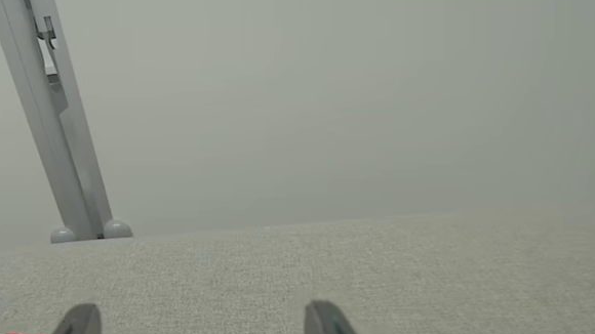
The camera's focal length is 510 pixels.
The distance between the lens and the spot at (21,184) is 24.5 inches.
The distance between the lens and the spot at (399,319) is 10.6 inches.
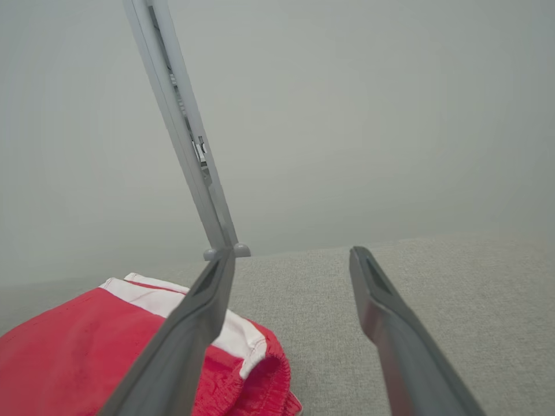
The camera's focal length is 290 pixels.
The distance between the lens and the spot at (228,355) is 7.3 inches.
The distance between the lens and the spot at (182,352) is 2.6 inches.
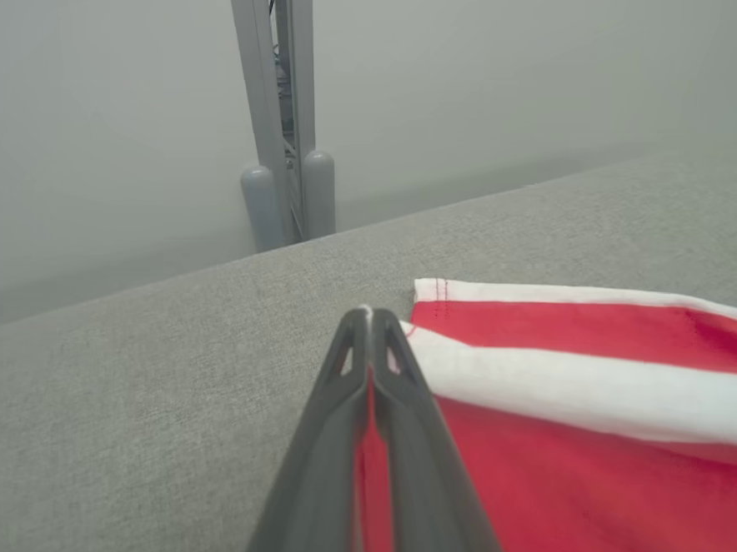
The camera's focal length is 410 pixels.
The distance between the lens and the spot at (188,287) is 8.8 inches.
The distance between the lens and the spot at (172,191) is 17.3 inches.
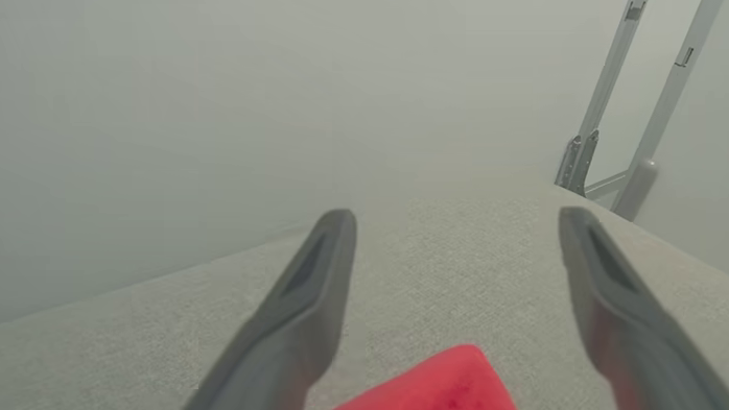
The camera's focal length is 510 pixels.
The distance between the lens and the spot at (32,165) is 19.5 inches.
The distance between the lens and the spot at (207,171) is 23.3 inches.
